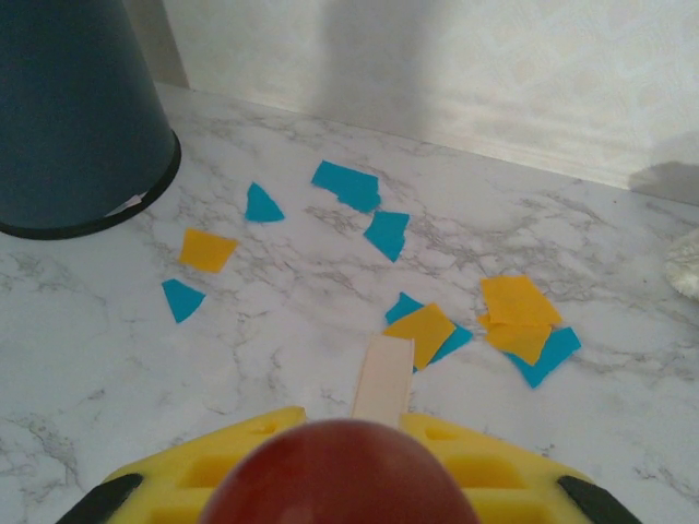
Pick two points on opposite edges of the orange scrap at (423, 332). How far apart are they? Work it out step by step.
True size ≈ 4.4 cm
Edge pixels: (407, 315), (439, 350)
Size in pixels = √((439 - 407)² + (350 - 315)²) = 47 px
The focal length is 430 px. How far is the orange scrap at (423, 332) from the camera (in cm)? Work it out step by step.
Depth = focal length × true size / size in pixels = 430 × 4.4 / 47 = 40.3 cm
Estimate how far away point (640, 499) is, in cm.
32.7
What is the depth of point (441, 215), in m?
0.494
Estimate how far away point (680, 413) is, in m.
0.367
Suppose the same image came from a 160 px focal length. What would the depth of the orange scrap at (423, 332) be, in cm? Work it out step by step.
Depth = focal length × true size / size in pixels = 160 × 4.4 / 47 = 15.0 cm
